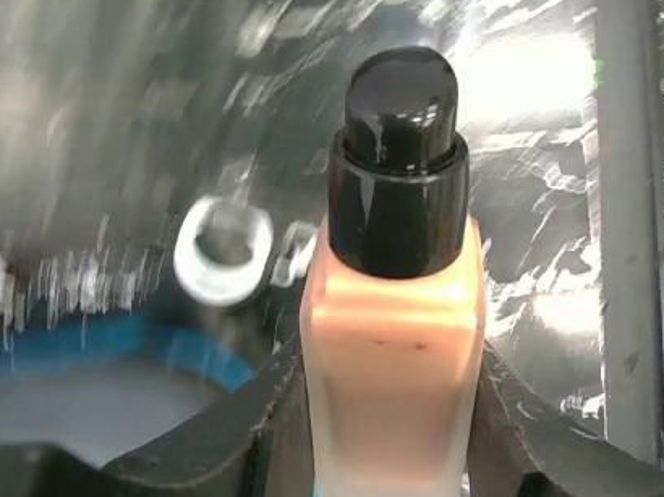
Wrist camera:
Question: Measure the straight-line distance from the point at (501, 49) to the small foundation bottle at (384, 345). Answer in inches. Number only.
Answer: 10.9

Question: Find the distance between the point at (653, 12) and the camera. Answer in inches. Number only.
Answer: 12.8

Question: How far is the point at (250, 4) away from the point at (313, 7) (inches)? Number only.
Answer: 1.4

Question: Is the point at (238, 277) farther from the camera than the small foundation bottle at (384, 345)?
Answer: Yep.

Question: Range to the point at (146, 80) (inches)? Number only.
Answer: 14.7

